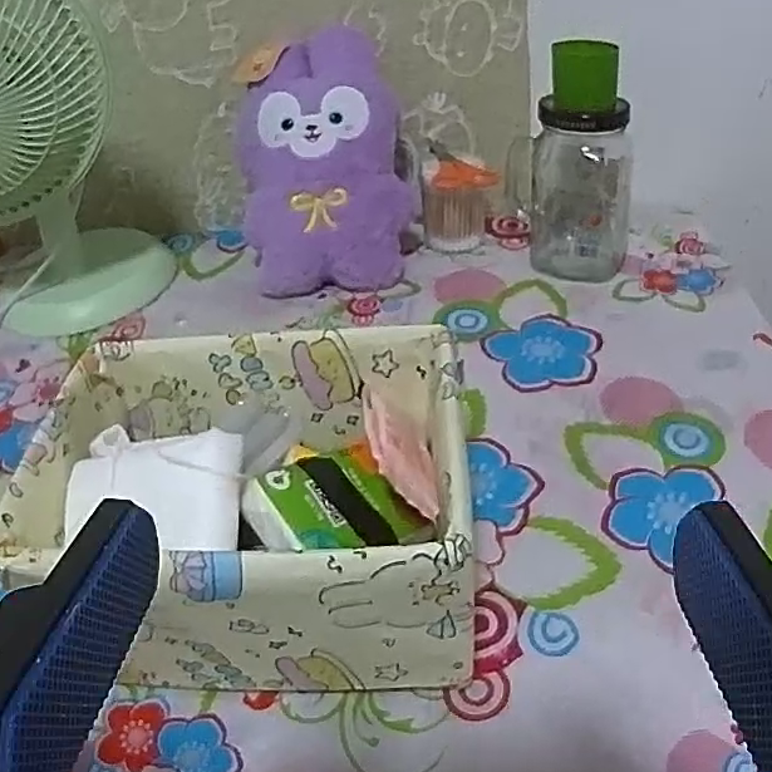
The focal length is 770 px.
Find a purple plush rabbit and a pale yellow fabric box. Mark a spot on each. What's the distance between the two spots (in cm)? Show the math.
Purple plush rabbit: pixel (332, 207), depth: about 59.8 cm
Pale yellow fabric box: pixel (234, 620), depth: about 27.4 cm
Gap across the image: about 19.7 cm
Depth gap = 59.8 - 27.4 = 32.4 cm
Total distance = sqrt(gap across the image^2 + depth gap^2) = sqrt(19.7^2 + 32.4^2) = 37.9 cm
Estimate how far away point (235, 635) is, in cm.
28.0
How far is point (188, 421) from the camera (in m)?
0.407
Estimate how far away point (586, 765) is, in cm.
27.3
